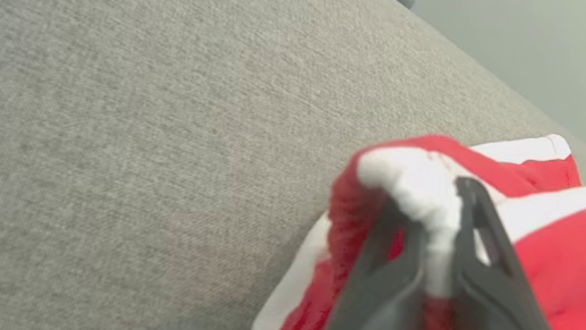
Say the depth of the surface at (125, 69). about 17.3 cm
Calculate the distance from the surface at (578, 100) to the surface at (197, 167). about 82.3 cm
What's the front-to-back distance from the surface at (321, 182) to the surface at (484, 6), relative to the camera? about 52.1 cm
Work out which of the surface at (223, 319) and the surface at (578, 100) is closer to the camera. the surface at (223, 319)
